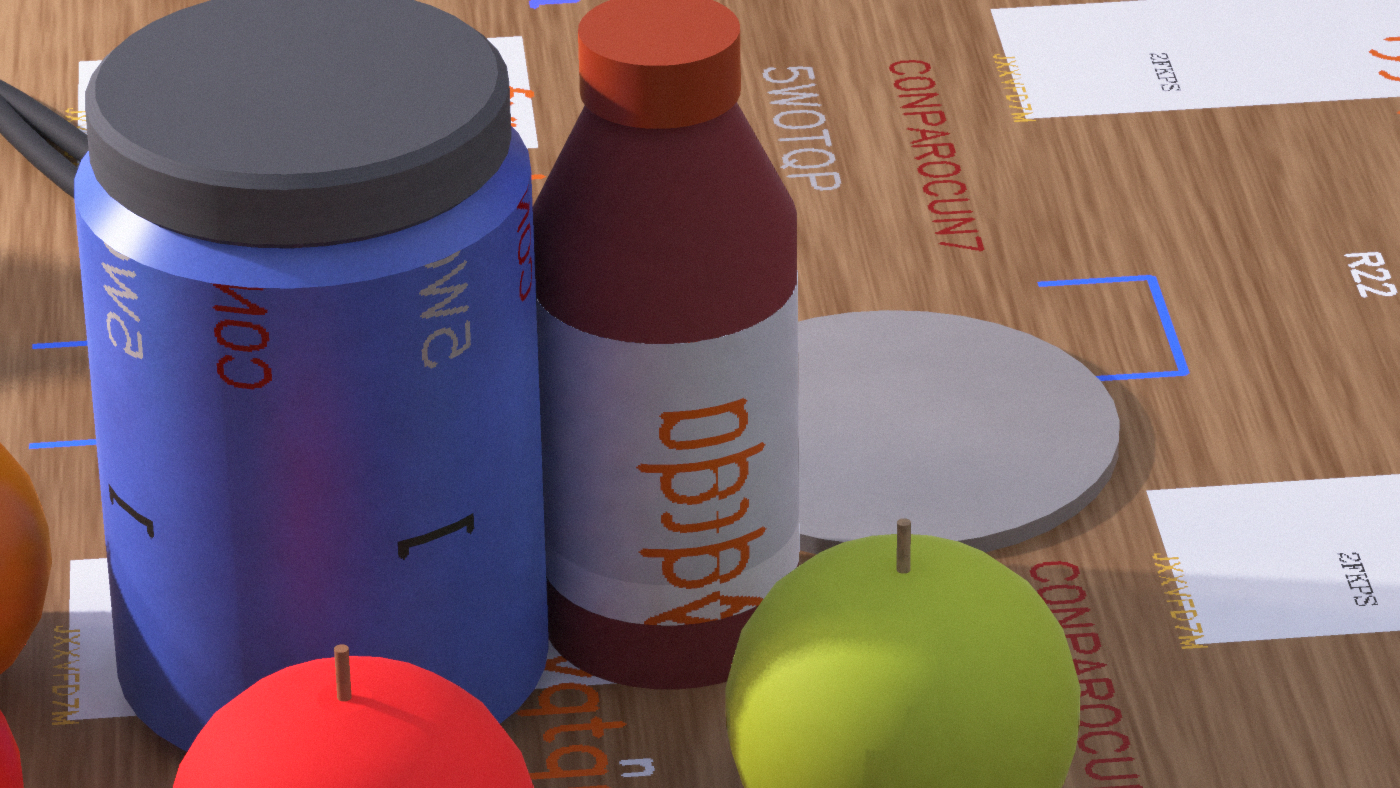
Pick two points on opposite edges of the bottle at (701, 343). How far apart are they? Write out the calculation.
Physical span ≈ 4.9 cm
Edge pixels: (538, 346), (797, 342)
Span in pixels = √((797 − 538)² + (346 − 342)²) = 259 px
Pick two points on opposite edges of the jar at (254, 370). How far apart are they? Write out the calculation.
Physical span ≈ 8.2 cm
Edge pixels: (91, 385), (537, 345)
Span in pixels = √((537 − 91)² + (385 − 345)²) = 448 px
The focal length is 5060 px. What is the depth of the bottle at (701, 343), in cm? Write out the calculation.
Distance = focal length × physical span ÷ span in pixels = 5060 × 4.9 ÷ 259 = 95.7 cm
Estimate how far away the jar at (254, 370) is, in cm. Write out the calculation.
Distance = focal length × physical span ÷ span in pixels = 5060 × 8.2 ÷ 448 = 92.6 cm
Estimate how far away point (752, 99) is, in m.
1.19
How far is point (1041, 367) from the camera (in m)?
1.07
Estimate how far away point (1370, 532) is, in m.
1.02
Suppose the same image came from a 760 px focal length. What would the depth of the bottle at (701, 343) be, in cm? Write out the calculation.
Distance = focal length × physical span ÷ span in pixels = 760 × 4.9 ÷ 259 = 14.4 cm
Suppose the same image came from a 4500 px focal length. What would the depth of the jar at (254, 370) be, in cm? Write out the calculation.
Distance = focal length × physical span ÷ span in pixels = 4500 × 8.2 ÷ 448 = 82.4 cm
